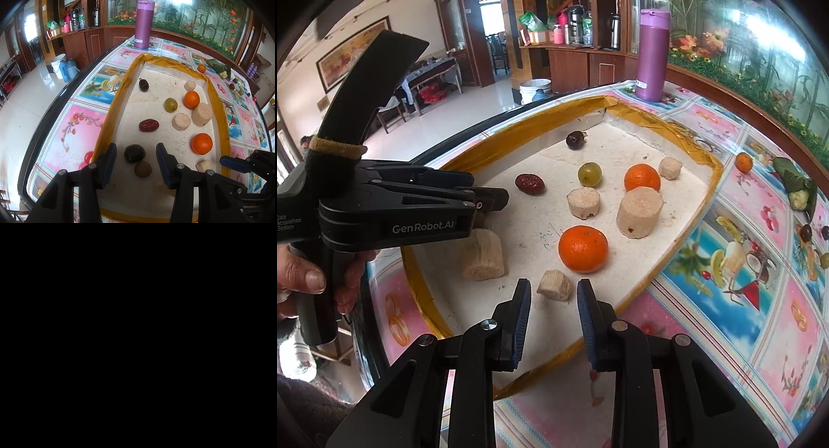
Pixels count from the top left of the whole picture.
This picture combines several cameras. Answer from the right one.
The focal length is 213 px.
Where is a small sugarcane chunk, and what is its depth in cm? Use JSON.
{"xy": [555, 285], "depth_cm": 12.9}
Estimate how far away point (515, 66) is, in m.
1.720
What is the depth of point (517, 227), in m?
0.183
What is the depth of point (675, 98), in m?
0.357
